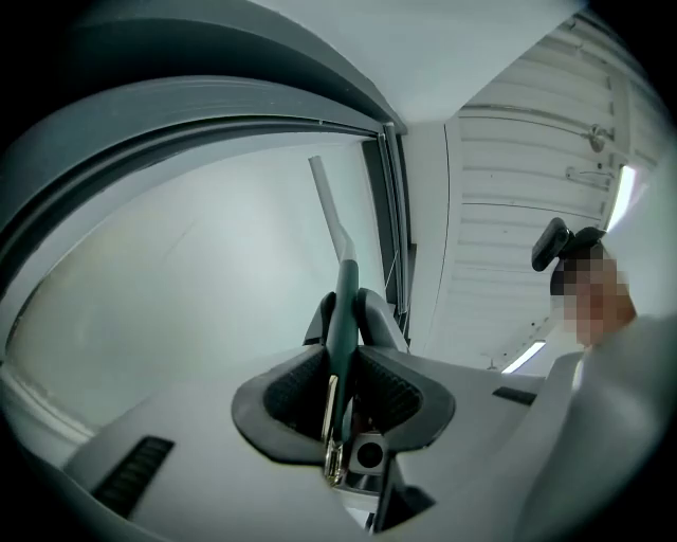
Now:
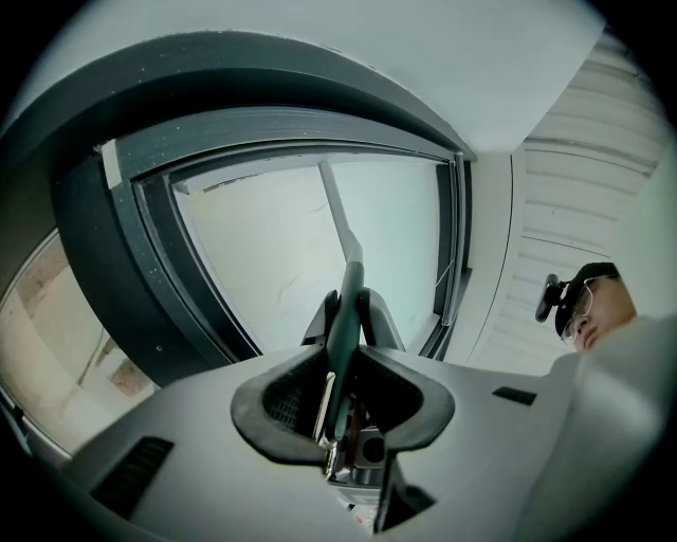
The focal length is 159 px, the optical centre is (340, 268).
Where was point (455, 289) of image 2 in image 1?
[406, 277]
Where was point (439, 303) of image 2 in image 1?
[392, 292]
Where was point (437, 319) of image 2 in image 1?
[393, 308]
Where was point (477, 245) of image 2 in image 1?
[417, 218]
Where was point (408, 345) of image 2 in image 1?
hidden
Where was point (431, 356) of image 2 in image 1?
hidden
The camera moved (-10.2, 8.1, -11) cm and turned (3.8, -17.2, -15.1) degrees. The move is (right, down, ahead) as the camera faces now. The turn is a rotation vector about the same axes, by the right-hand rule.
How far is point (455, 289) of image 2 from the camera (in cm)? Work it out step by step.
Same point in image 1: (406, 277)
Lens distortion: too large to triangulate
Depth ≈ 66.8 cm
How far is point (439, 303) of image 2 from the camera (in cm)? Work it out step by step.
Same point in image 1: (392, 292)
Lens distortion: too large to triangulate
Depth ≈ 78.0 cm
